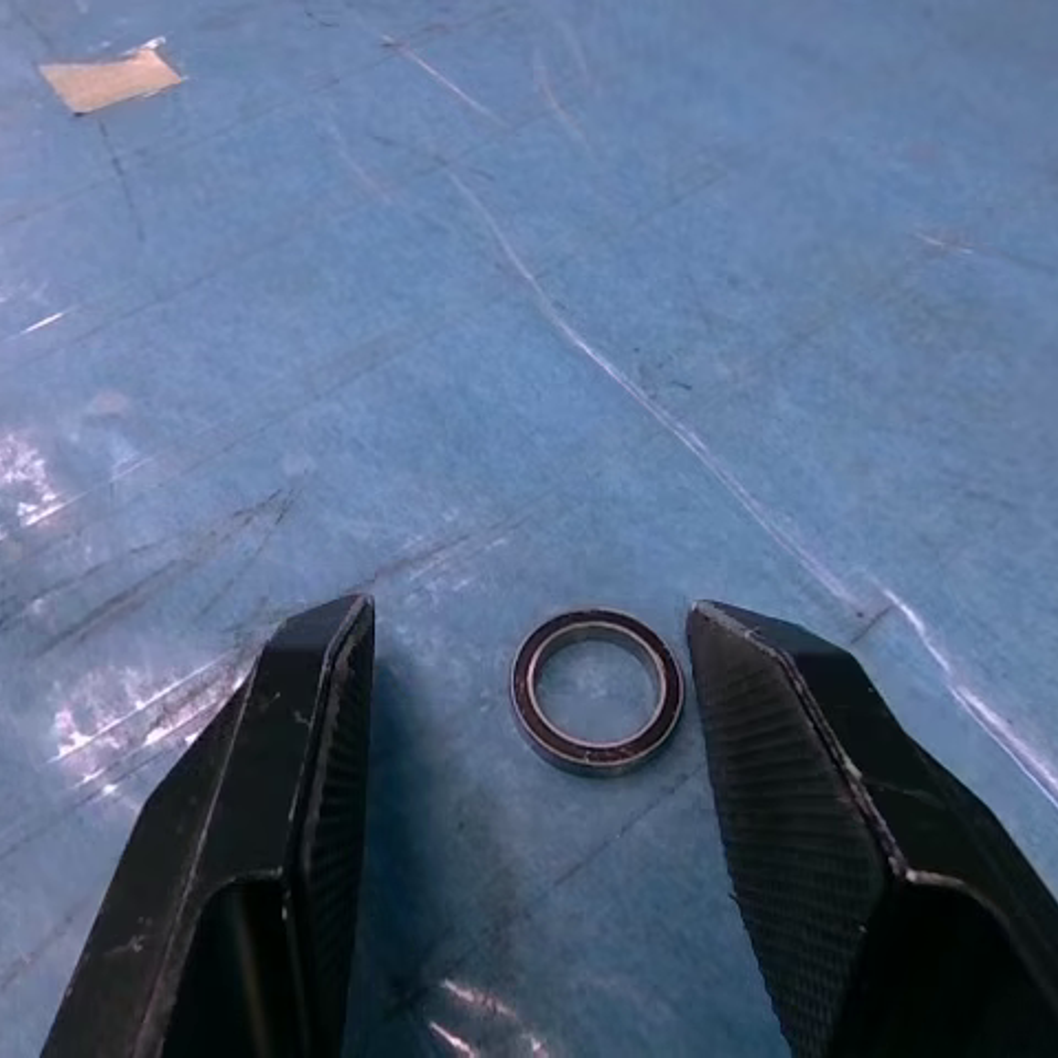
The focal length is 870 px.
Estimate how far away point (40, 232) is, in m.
0.16
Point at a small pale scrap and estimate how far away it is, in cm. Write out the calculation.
Pixel: (89, 87)
Edge pixels: (55, 90), (172, 70)
Apparent size = sqrt((172 - 55)**2 + (90 - 70)**2) = 119 px
True size ~ 2.6 cm
Depth = focal length * true size / apparent size = 870 * 2.6 / 119 = 19.0 cm
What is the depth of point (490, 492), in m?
0.12
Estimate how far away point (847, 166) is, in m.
0.16
